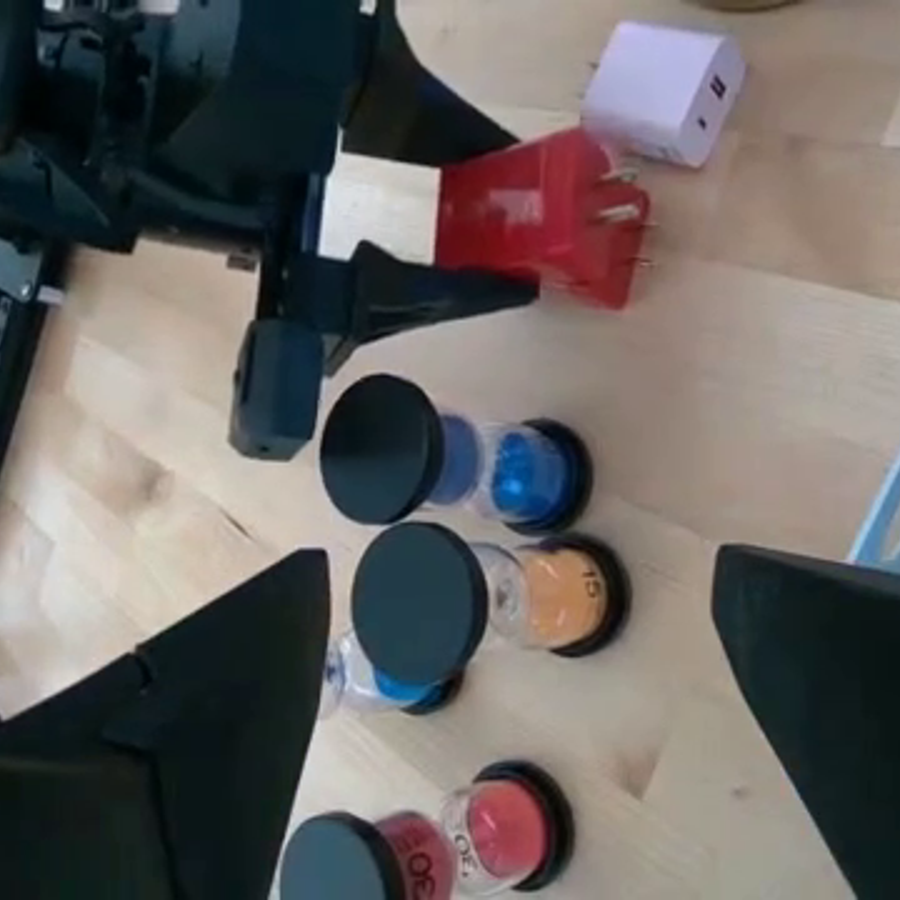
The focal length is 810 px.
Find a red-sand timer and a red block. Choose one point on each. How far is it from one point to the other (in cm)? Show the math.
Red-sand timer: at (478, 851), depth ≈ 28.7 cm
Red block: at (541, 201), depth ≈ 27.3 cm
Offset across the image ≈ 22.8 cm
Depth offset = 28.7 - 27.3 = 1.4 cm
Distance = √(offset across the image² + depth offset²) = √(22.8² + 1.4²) = 22.8 cm
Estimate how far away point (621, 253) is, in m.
0.30
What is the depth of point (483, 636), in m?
0.22
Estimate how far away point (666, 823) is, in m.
0.28
